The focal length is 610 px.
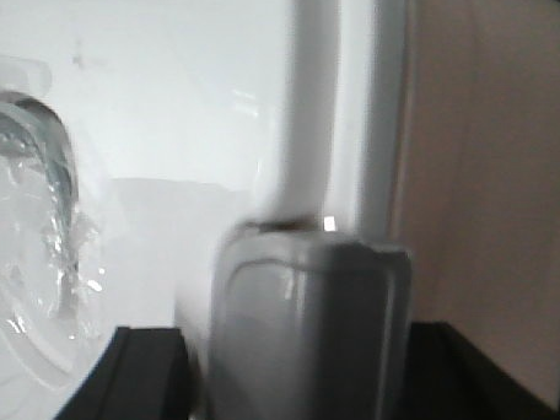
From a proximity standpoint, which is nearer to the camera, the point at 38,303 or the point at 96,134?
the point at 96,134

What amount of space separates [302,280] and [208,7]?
5.3cm

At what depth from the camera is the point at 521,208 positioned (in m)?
0.128

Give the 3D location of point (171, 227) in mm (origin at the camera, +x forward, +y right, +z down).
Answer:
(122, -22, 4)

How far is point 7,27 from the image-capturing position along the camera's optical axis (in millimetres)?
191

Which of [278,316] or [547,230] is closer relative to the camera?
[278,316]

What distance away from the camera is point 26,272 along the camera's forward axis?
0.628ft

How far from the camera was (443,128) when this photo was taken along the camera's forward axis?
0.318 ft

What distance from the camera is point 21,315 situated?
194 mm

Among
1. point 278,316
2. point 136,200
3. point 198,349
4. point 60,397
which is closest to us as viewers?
point 278,316

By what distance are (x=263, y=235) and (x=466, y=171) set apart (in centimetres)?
3.8

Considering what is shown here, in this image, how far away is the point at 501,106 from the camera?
110mm

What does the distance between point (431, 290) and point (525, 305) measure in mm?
40

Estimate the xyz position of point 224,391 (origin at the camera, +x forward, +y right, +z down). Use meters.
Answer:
(0.100, -0.009, 0.030)

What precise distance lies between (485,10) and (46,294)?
5.47 inches

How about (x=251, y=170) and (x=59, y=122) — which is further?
(x=59, y=122)

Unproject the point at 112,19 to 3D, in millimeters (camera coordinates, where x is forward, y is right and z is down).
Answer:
(139, -38, -44)

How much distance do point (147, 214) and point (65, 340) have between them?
0.201 ft

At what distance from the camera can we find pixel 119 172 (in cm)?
14.0

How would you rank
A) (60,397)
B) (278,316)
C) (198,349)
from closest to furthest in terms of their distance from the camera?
(278,316) < (198,349) < (60,397)

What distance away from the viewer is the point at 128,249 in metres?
0.138

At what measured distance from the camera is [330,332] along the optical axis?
83 mm
